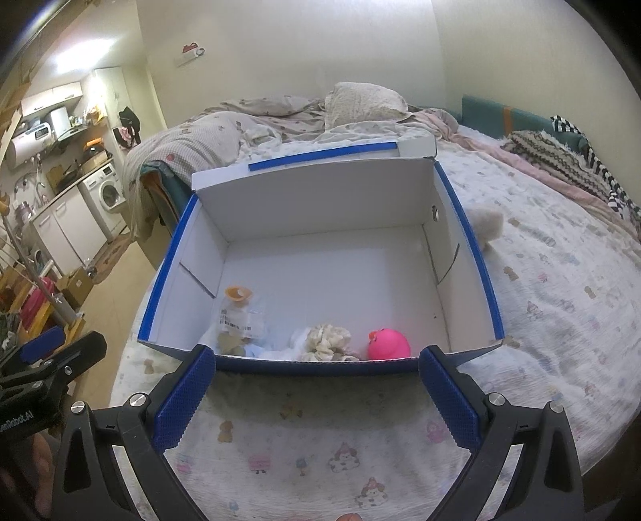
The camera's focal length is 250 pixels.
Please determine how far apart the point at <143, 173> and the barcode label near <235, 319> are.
From the point at <143, 173> to the barcode label near <235, 319> it is 0.508 metres.
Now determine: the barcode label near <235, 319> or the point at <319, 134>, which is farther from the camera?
Of the barcode label near <235, 319> and the point at <319, 134>, the one farther from the camera is the point at <319, 134>.
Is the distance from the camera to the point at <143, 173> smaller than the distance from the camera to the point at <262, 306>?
Nope.
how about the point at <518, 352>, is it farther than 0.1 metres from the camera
Yep.
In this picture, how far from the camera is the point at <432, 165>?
The point at <432, 165> appears at a camera distance of 0.261 metres.
